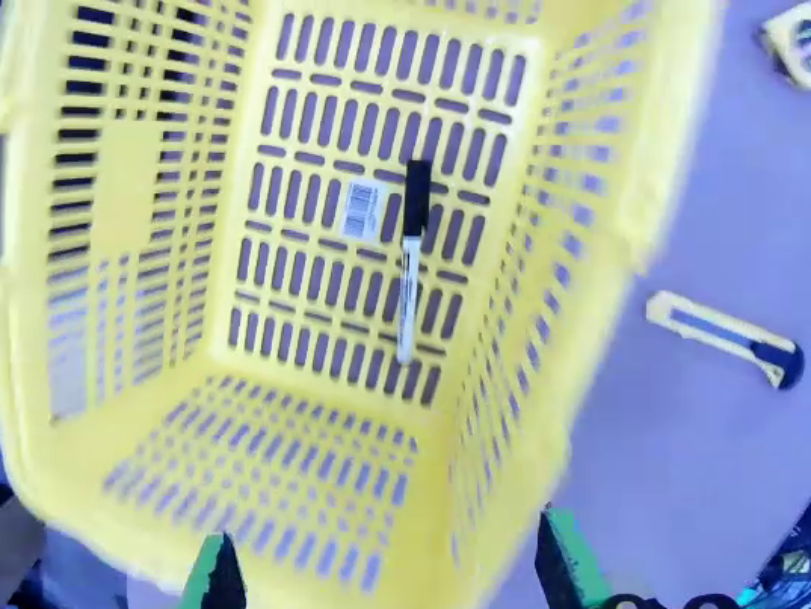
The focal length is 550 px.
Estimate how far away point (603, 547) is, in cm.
40.7
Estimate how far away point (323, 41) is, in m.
0.313
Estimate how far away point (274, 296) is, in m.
0.388
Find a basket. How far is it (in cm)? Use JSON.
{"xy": [191, 293], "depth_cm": 36.8}
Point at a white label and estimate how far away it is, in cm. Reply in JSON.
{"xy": [361, 222], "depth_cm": 35.2}
